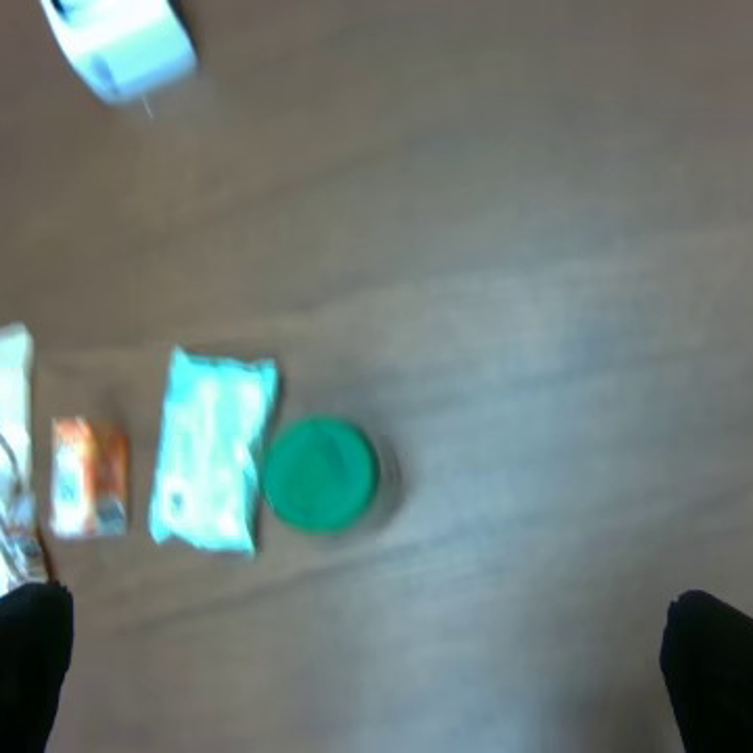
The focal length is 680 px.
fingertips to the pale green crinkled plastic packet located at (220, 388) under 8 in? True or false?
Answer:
false
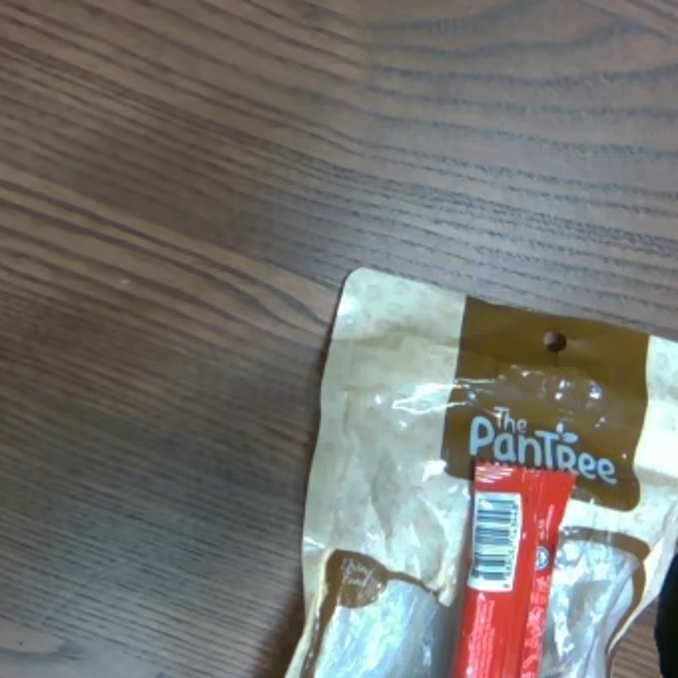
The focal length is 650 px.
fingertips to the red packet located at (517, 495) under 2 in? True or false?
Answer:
false
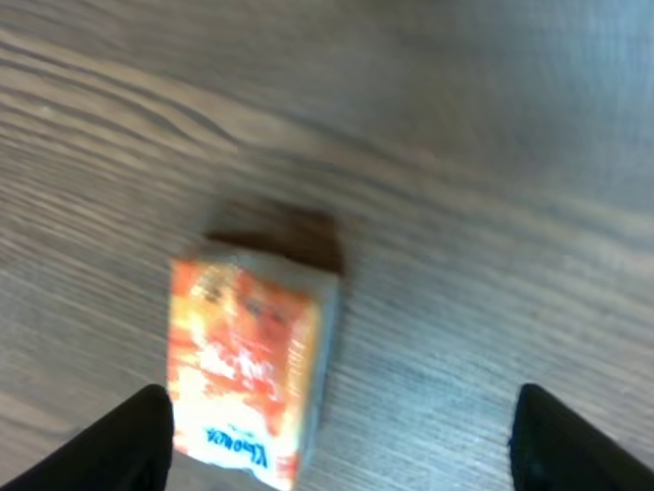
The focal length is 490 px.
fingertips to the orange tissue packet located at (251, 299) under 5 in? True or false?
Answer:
true
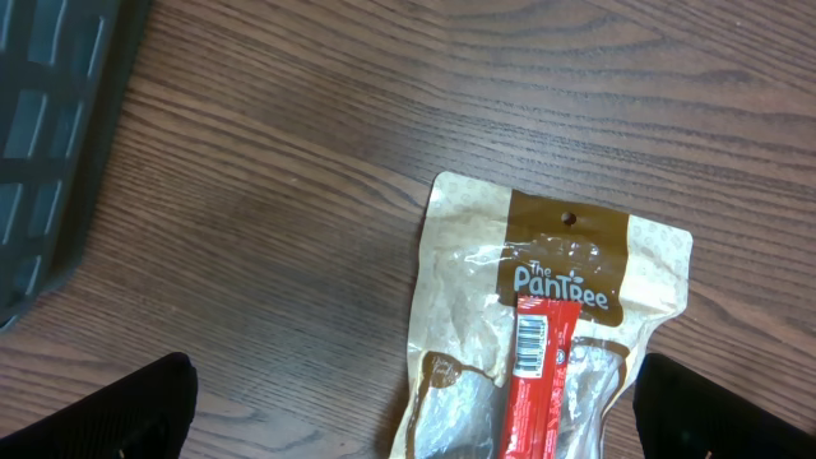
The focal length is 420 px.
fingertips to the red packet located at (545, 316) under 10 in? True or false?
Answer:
true
